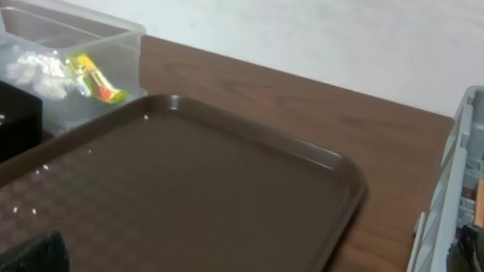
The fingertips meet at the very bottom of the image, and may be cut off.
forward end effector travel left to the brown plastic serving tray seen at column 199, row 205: 22.4 centimetres
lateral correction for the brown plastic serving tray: left
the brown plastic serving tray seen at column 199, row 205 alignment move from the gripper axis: left by 5.1 centimetres and down by 15.1 centimetres
